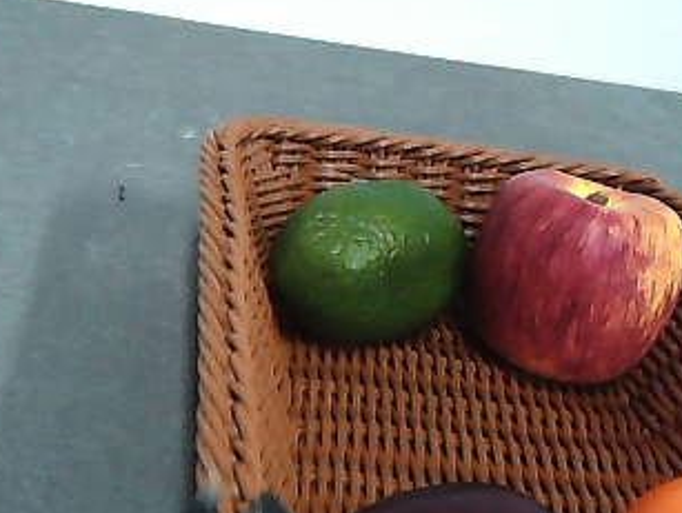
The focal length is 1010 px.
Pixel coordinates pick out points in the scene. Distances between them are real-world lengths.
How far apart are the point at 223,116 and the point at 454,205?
0.201m

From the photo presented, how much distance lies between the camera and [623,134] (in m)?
0.689

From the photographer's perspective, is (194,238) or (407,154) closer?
(407,154)

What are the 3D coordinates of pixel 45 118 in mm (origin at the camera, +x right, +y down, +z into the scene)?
(-157, -73, 526)

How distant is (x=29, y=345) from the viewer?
0.351 meters

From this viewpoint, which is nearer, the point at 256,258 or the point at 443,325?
the point at 256,258

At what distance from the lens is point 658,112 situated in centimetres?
74.5

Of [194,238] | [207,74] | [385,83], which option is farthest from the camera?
[385,83]

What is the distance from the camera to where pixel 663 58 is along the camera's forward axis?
768mm

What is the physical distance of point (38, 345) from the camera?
0.352 metres

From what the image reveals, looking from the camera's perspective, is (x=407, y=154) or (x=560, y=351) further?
(x=407, y=154)

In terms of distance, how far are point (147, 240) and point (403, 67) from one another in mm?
339

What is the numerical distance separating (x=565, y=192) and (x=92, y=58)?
36.4 centimetres

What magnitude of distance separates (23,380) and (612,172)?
0.251 m

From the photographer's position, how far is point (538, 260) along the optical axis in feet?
1.147

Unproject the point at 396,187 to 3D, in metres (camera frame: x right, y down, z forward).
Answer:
(0.020, -0.025, 0.369)

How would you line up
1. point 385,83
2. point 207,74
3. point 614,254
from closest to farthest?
1. point 614,254
2. point 207,74
3. point 385,83

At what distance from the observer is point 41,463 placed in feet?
0.991

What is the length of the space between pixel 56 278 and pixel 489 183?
18.2 centimetres

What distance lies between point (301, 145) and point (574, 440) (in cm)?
15.4

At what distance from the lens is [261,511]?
120mm

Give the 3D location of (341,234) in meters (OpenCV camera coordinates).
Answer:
(0.000, -0.008, 0.343)

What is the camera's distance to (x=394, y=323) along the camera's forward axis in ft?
1.172
